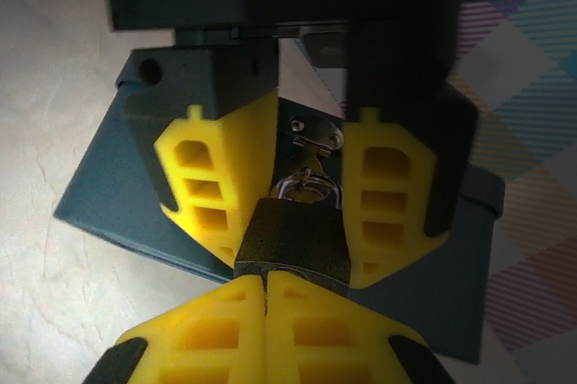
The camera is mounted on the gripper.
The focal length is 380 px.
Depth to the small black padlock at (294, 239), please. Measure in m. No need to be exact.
0.10
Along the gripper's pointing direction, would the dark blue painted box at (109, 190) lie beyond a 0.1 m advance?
no
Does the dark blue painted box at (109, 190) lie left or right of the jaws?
left
